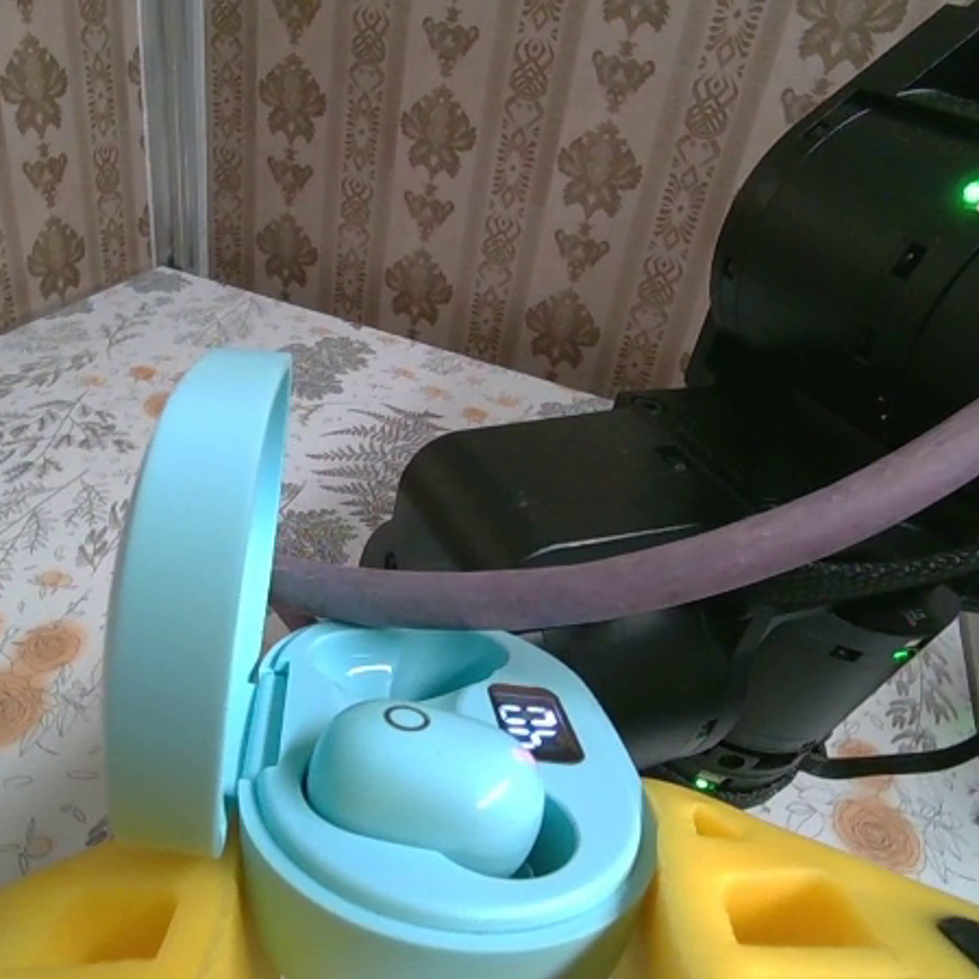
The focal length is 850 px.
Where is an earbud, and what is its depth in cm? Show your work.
Position in the image: (407, 773)
Edge pixels: (315, 744), (543, 817)
Span in pixels = √((543 − 315)² + (817 − 744)²) = 239 px
True span ≈ 2.1 cm
Distance = focal length × true span / span in pixels = 850 × 2.1 / 239 = 7.5 cm
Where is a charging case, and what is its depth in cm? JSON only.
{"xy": [412, 947], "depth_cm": 6.2}
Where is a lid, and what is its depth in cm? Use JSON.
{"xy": [186, 631], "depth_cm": 5.6}
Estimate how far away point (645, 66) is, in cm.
62.4
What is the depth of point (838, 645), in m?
0.172
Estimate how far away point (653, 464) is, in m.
0.152
